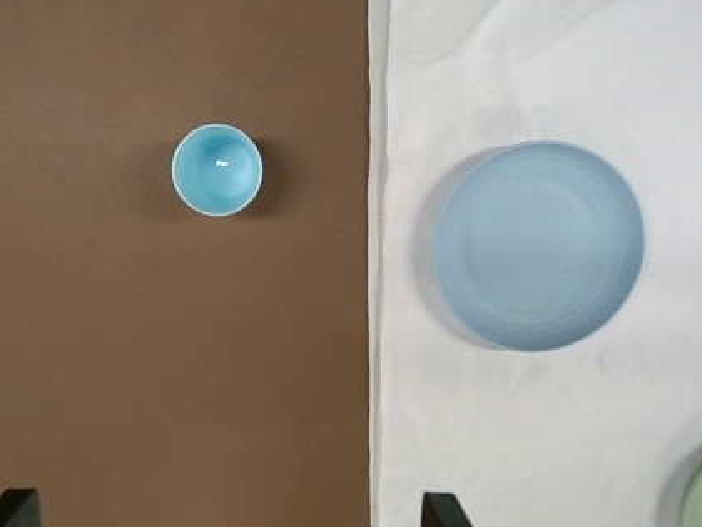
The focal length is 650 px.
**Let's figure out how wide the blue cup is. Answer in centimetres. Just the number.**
7.8

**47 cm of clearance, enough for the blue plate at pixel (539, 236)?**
yep

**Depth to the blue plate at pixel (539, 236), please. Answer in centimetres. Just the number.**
61.7

